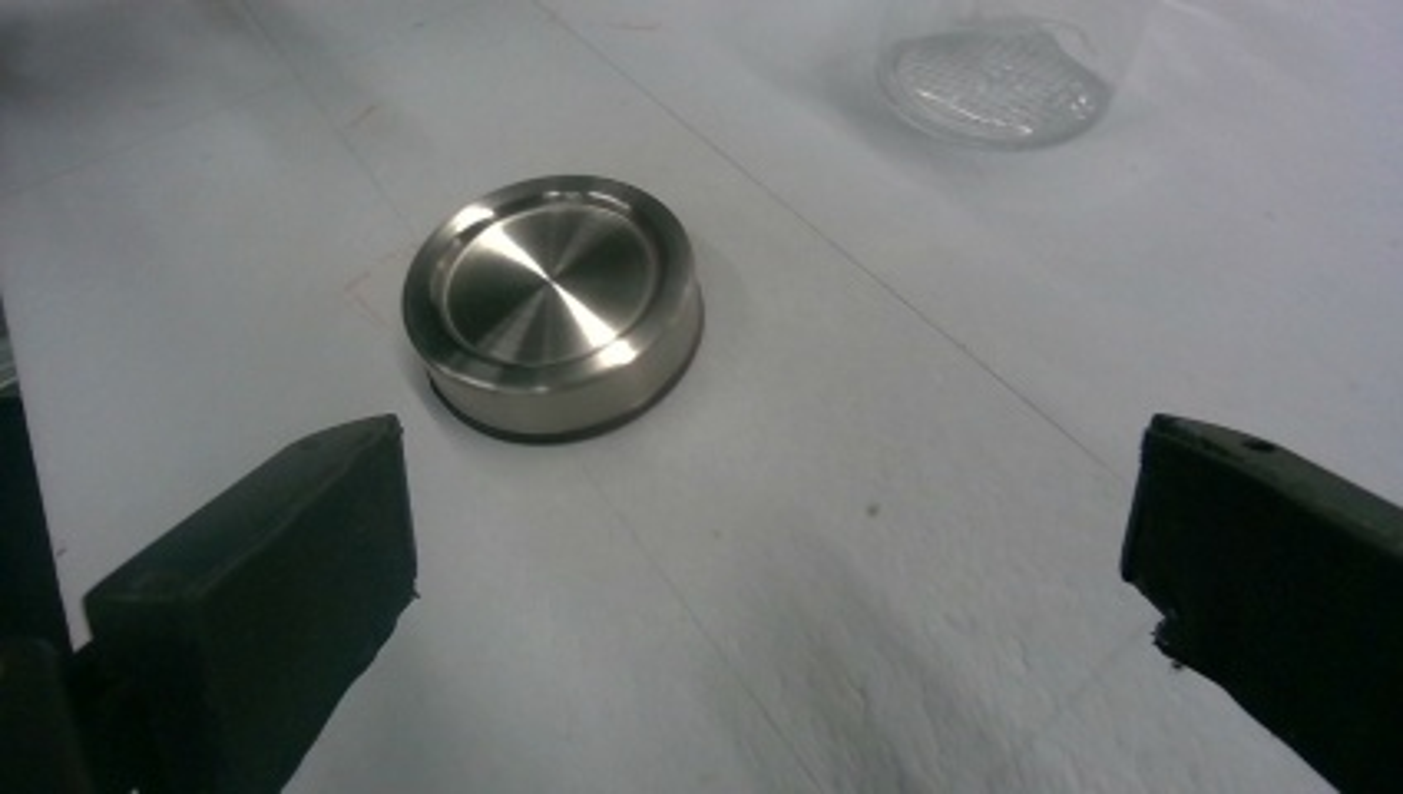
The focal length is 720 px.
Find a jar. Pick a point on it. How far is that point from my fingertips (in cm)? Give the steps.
Where the fingertips would meet: at (757, 438), depth ~ 11.2 cm
Jar: at (994, 81), depth ~ 23.6 cm
Forward = object depth - fingertip depth = 23.6 - 11.2 = 12.4 cm
Right of the fingertips ~ 8.8 cm
Down from the fingertips ~ -11.1 cm
Total distance = sqrt(forward**2 + right**2 + down**2) = sqrt(12.4**2 + 8.8**2 + (-11.1)**2) = 18.8 cm
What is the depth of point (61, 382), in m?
0.190
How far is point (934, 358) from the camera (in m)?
0.177
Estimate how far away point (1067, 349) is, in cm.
17.7
